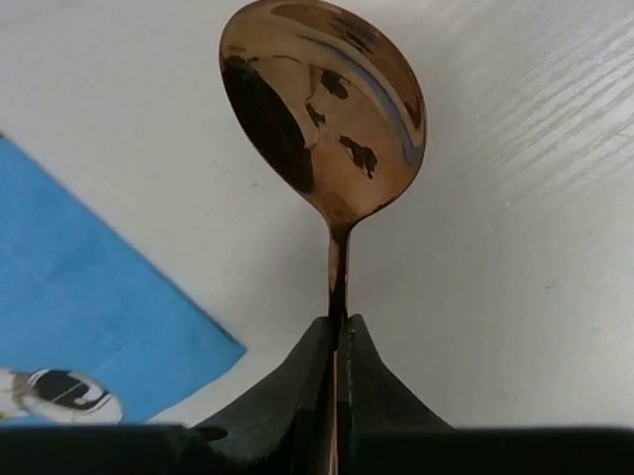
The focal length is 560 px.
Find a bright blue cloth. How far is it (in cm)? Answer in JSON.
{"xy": [14, 266], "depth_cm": 16.8}
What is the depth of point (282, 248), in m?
0.160
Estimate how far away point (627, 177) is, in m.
0.142
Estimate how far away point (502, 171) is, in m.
0.144
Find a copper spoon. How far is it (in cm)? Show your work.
Location: (326, 100)
Opposite edges: (282, 176), (424, 114)
Size in pixels = sqrt((424 - 282)^2 + (176 - 114)^2) = 155 px
Actual size: about 3.4 cm
Depth = focal length * actual size / size in pixels = 560 * 3.4 / 155 = 12.3 cm
